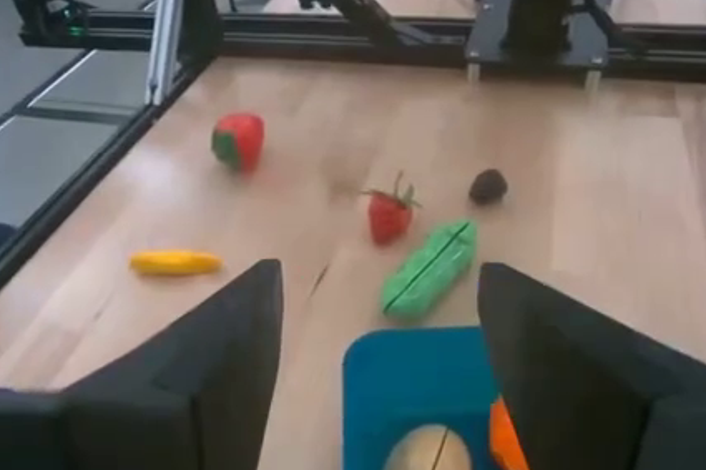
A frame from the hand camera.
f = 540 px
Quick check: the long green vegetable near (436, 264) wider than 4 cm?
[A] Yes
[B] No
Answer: [B]
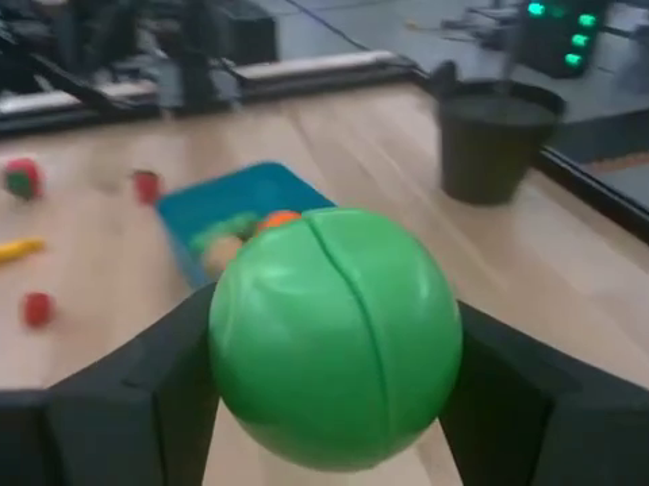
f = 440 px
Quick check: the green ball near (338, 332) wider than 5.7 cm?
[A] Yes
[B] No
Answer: [B]
